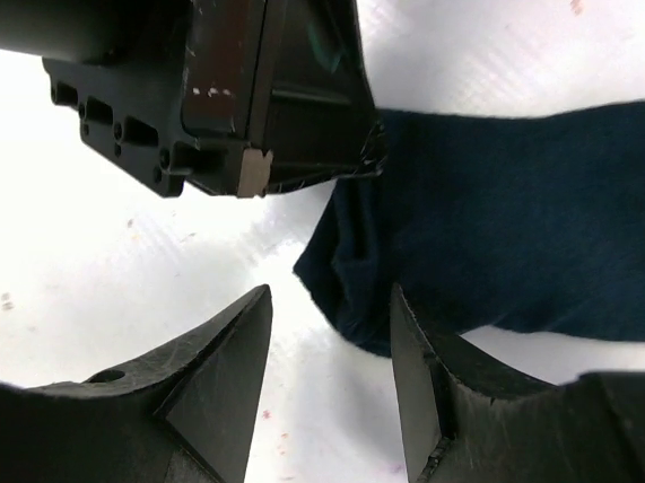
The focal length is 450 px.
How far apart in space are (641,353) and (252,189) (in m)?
0.146

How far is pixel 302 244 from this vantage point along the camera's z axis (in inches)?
7.35

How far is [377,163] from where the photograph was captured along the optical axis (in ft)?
0.525

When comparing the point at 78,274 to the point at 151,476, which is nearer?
the point at 151,476

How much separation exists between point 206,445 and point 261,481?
122 millimetres

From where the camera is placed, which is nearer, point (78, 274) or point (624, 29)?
point (624, 29)

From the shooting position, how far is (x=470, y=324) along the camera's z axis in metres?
0.157

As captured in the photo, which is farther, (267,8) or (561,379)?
(561,379)

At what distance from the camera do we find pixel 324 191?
0.184 metres

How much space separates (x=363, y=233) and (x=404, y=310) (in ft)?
0.181

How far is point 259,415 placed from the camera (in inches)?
7.46

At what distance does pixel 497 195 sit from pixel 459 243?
0.069 ft

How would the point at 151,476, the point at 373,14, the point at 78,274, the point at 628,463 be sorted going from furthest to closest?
the point at 78,274 → the point at 373,14 → the point at 151,476 → the point at 628,463

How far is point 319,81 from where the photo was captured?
0.123 meters

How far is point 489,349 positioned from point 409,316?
0.068 metres

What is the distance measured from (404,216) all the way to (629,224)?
74 mm

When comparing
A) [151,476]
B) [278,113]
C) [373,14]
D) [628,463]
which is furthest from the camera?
[373,14]

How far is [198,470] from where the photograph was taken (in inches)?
3.16

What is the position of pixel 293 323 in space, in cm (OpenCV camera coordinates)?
(-1.2, 3.4, 18.7)

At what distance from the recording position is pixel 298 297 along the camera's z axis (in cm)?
18.6

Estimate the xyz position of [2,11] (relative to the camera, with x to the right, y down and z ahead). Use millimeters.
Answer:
(-49, -35, 70)

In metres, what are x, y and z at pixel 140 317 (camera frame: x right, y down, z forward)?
(-0.084, 0.035, 0.209)

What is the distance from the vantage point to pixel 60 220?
8.84 inches
